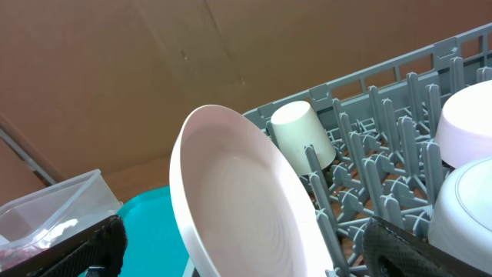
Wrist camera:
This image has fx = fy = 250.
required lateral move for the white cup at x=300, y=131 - right
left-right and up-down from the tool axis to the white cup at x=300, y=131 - 7.0 cm right, then 5.3 cm down
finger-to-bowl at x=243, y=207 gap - 11.6 cm
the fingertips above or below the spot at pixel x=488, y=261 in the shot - above
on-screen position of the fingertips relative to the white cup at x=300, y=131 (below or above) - below
